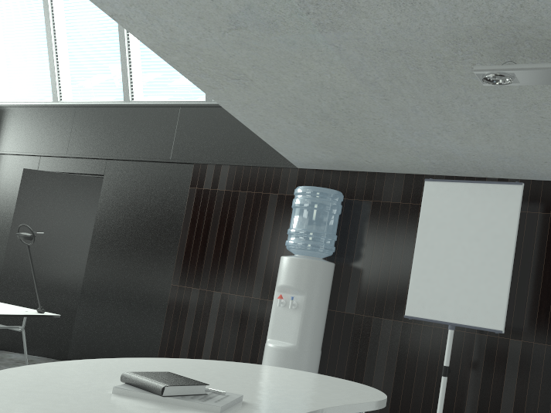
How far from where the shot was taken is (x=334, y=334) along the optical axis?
5229mm

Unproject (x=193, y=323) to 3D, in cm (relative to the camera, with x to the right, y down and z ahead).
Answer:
(-70, 100, 589)

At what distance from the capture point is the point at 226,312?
574 cm

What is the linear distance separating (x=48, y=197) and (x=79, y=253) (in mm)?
667

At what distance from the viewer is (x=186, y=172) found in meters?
6.23

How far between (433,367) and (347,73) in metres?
2.27

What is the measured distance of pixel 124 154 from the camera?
6623mm

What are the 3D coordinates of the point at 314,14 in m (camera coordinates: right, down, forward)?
(0.19, -0.91, 3.24)

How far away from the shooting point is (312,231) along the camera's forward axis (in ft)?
16.3

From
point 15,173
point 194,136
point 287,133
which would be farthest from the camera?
point 15,173

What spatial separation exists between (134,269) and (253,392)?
4408 millimetres

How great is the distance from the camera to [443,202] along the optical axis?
458cm

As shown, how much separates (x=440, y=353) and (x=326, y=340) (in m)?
0.89

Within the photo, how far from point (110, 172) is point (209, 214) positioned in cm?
130

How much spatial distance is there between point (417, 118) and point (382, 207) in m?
1.22

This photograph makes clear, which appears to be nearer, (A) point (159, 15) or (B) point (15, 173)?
(A) point (159, 15)

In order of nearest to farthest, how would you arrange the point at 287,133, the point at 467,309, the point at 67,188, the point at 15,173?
the point at 467,309
the point at 287,133
the point at 67,188
the point at 15,173

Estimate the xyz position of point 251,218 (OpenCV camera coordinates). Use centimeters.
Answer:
(-20, 10, 578)

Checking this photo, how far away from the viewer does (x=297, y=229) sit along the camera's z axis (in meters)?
5.01

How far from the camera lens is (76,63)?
23.2 ft

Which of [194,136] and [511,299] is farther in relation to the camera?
[194,136]

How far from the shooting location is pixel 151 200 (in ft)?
20.9

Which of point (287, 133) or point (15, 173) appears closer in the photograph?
point (287, 133)
